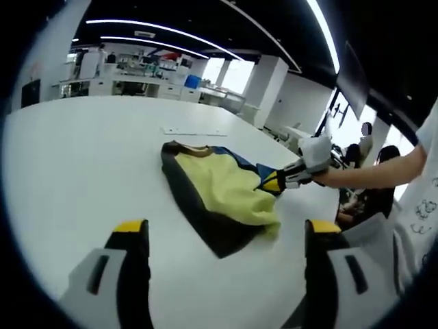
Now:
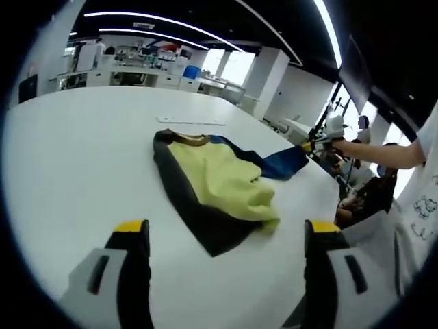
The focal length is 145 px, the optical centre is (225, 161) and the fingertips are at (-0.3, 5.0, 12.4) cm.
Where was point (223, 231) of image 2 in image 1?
[229, 235]
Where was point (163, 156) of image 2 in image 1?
[171, 167]
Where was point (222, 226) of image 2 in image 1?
[228, 231]
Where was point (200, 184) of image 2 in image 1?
[206, 192]
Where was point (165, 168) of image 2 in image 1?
[174, 178]
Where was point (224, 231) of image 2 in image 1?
[230, 235]
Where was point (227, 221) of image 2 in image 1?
[232, 225]
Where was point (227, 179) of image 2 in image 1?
[231, 188]
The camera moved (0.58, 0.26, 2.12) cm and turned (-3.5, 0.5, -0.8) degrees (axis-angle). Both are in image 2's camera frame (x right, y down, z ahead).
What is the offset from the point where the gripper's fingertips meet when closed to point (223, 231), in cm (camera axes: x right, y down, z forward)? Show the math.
Match in image 1: (229, 235)
Lens distortion: small
Corrected for the turn = (229, 235) rotated by (3.5, -0.5, 0.8) degrees = (227, 224)
Disparity in y = 224 - 231 = -7 px, too small to triangulate
Depth ≈ 20.4 cm
Right of the camera ≈ -0.3 cm
Down from the camera ≈ 10.7 cm
Offset = (right, down, depth) - fingertips = (-0.3, 10.7, 20.4) - (-0.3, 5.0, 12.4) = (0.0, 5.7, 8.0) cm
Would closing now pinch that exact spot? no
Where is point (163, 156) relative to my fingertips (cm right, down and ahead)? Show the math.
Match in image 1: (171, 167)
Lens distortion: small
Corrected for the turn = (171, 167) rotated by (3.5, -0.5, 0.8) degrees = (170, 157)
Disparity in x = 170 - 163 = 7 px, too small to triangulate
Depth ≈ 27.0 cm
Right of the camera ≈ -12.4 cm
Down from the camera ≈ -0.9 cm
Offset = (right, down, depth) - fingertips = (-12.4, -0.9, 27.0) - (-0.3, 5.0, 12.4) = (-12.1, -5.9, 14.6) cm
Would closing now pinch that exact spot? no
